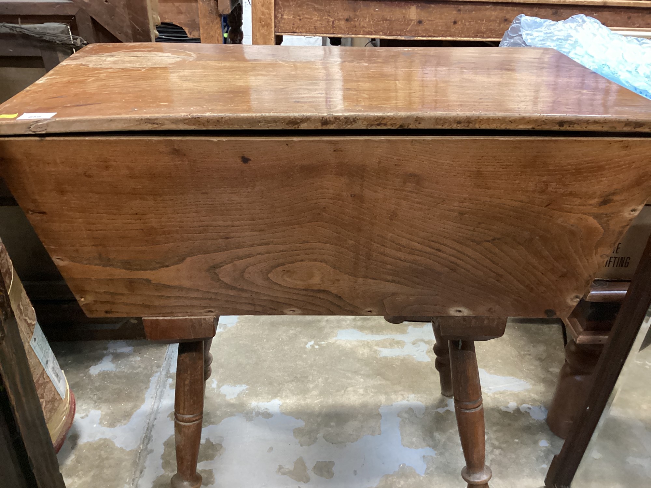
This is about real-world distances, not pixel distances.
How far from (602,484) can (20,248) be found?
5.91ft

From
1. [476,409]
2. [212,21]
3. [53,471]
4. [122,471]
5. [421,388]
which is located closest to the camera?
[53,471]

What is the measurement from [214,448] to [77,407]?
44 centimetres

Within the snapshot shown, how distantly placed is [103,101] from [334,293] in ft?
1.61

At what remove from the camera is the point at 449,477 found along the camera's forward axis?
1.22 m

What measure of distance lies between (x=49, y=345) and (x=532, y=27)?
6.24 ft

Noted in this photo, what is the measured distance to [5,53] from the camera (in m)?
1.25

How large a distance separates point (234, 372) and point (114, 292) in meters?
0.75

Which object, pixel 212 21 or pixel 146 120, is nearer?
pixel 146 120

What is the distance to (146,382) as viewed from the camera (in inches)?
58.0

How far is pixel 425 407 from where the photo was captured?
141cm

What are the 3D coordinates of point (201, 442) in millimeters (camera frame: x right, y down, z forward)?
(-343, 550, 1298)

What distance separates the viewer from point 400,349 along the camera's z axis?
1.63 metres

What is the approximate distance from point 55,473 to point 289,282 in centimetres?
50

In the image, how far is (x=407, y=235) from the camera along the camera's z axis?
782 mm

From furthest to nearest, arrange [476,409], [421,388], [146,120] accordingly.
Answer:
1. [421,388]
2. [476,409]
3. [146,120]

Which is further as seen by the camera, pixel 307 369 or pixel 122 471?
pixel 307 369

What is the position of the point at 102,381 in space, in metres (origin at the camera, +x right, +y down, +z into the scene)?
(-0.70, 0.43, 1.47)

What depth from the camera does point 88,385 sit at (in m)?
1.46

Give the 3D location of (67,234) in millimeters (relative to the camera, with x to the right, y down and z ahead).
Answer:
(-427, -15, 776)

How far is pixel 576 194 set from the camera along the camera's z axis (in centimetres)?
74

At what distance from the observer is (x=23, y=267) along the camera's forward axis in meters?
1.53
